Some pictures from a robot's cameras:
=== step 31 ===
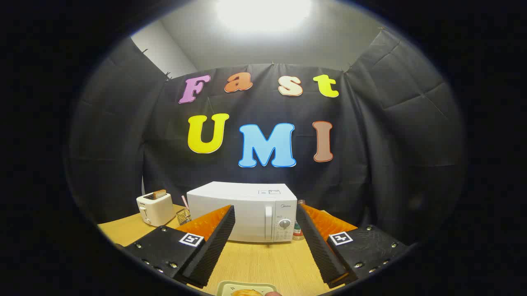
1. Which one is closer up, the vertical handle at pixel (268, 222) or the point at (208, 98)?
vertical handle at pixel (268, 222)
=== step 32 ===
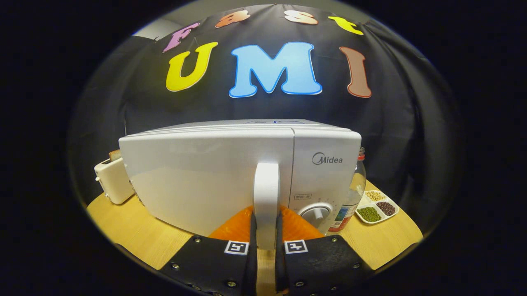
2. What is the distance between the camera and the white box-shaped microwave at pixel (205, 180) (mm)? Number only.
128
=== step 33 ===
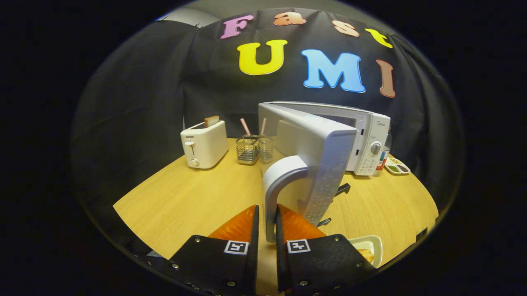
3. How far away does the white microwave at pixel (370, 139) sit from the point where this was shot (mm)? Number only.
312
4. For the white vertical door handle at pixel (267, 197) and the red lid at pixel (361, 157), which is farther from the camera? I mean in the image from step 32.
red lid
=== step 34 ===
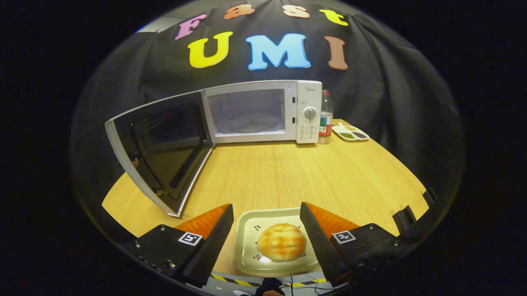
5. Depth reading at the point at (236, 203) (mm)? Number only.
262
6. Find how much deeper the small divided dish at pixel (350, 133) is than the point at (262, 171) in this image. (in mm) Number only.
152
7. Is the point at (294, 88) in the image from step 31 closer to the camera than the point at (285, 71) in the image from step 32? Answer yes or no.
no
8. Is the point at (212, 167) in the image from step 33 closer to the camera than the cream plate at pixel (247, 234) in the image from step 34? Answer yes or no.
no
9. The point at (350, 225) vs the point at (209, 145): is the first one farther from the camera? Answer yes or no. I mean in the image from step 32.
yes
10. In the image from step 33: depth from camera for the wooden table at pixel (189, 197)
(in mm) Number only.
331
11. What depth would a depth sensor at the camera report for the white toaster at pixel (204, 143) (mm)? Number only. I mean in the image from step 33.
438
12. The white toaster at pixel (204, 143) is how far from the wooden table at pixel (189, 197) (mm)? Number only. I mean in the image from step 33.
216
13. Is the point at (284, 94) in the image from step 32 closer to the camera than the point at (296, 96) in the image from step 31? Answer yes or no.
yes
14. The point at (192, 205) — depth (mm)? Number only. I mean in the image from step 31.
402
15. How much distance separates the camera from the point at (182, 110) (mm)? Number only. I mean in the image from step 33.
805
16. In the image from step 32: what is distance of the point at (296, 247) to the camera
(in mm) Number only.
63
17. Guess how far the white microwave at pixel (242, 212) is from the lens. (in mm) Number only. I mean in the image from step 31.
399
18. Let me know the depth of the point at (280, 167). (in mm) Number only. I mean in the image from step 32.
117
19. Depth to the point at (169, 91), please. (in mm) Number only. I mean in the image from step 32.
476
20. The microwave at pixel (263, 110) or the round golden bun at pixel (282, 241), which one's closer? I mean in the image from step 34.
round golden bun
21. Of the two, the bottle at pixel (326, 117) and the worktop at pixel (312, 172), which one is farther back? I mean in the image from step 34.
bottle
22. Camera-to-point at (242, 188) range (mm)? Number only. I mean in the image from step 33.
382
